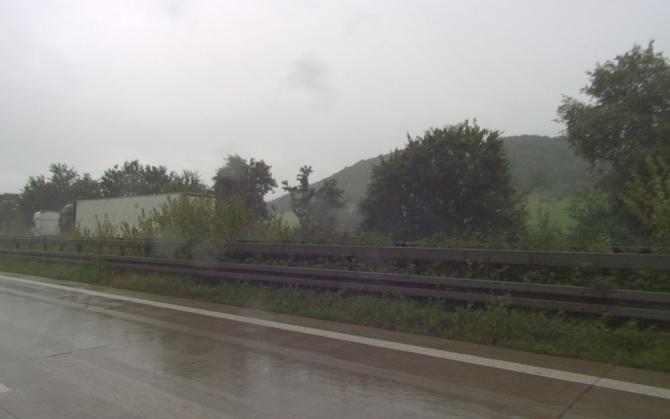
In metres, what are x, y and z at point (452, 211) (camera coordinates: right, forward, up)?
(7.56, 32.83, -0.17)

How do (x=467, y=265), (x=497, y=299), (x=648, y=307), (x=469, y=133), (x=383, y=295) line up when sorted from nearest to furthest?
(x=648, y=307) → (x=497, y=299) → (x=467, y=265) → (x=383, y=295) → (x=469, y=133)

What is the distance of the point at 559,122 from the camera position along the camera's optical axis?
1249 inches

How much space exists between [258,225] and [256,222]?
154mm

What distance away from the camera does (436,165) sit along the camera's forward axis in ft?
111

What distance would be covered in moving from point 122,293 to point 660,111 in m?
29.0

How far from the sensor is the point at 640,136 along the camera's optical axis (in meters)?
27.9

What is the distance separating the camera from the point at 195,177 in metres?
53.3

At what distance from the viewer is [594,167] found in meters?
32.1

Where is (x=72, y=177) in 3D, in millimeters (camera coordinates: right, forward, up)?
(-39415, 72339, 4726)

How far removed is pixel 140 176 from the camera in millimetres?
55442

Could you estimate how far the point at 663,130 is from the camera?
27.0m

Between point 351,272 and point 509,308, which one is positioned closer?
point 509,308

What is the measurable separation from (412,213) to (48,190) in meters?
57.3

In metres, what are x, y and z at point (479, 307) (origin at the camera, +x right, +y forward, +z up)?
(1.98, 7.02, -1.32)

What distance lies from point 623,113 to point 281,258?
25801 mm

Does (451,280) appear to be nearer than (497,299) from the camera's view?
No

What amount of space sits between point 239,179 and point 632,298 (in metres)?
40.6

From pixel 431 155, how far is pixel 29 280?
23.4 m

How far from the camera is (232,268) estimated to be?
400 inches

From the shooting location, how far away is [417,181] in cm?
3360

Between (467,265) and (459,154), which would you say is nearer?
(467,265)

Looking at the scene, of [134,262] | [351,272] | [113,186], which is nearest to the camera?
[351,272]
